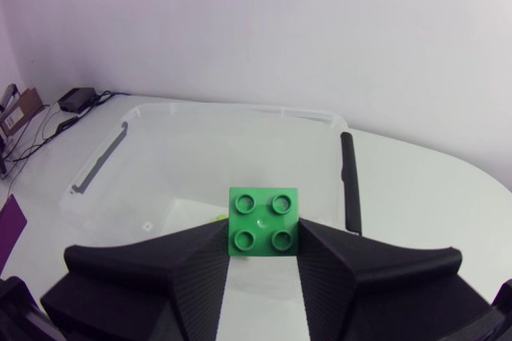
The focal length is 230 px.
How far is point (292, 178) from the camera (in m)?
0.305
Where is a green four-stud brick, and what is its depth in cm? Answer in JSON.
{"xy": [263, 220], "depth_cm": 9.7}
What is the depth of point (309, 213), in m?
0.342
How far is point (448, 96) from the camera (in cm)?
35.8
